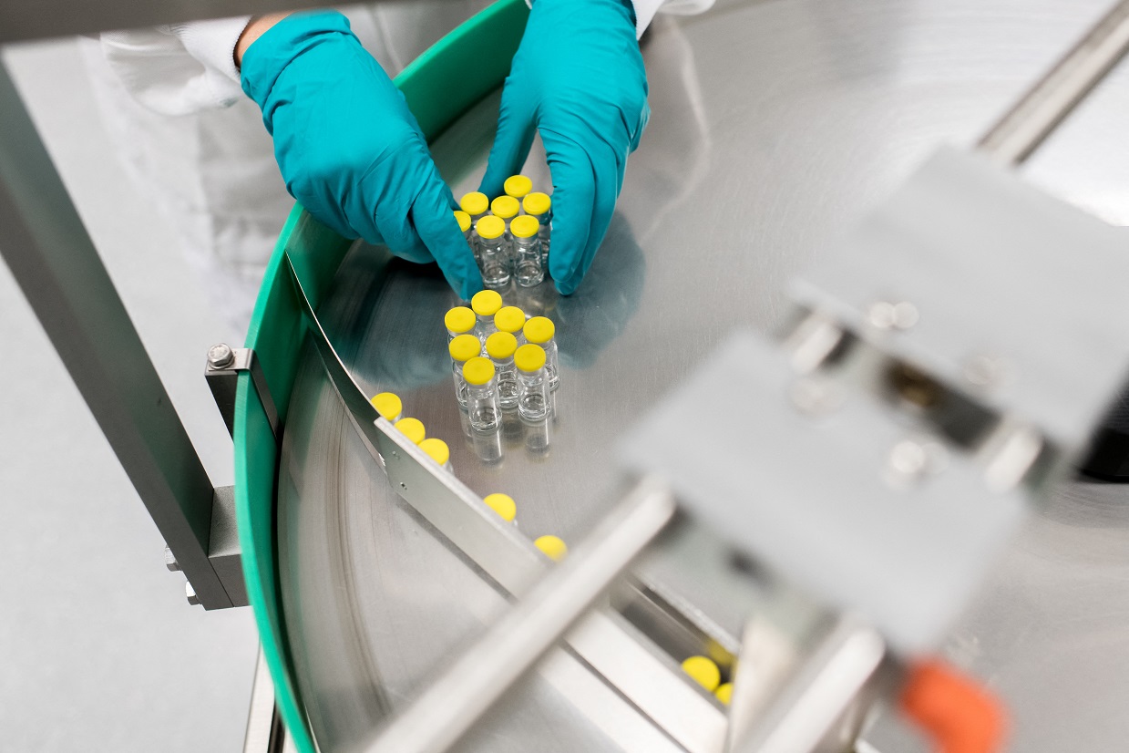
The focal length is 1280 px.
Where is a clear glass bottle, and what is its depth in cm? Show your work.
Position in the image: (548, 344)
Endpoints: (535, 316), (558, 386)
Apparent span = √((558 − 535)² + (386 − 316)²) = 74 px
True span ≈ 3.9 cm
Depth = focal length × true span ÷ apparent span = 1280 × 3.9 ÷ 74 = 67.5 cm
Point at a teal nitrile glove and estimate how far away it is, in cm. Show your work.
Position in the image: (354, 145)
Endpoints: (268, 29), (466, 296)
Apparent span = √((466 − 268)² + (296 − 29)²) = 332 px
True span ≈ 18.8 cm
Depth = focal length × true span ÷ apparent span = 1280 × 18.8 ÷ 332 = 72.5 cm
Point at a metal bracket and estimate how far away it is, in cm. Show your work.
Position in the image: (228, 383)
Endpoints: (212, 345), (275, 438)
Apparent span = √((275 − 212)² + (438 − 345)²) = 112 px
True span ≈ 5.4 cm
Depth = focal length × true span ÷ apparent span = 1280 × 5.4 ÷ 112 = 61.7 cm
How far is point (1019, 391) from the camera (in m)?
0.42
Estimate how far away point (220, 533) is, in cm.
68.7
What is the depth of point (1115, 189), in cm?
74.6
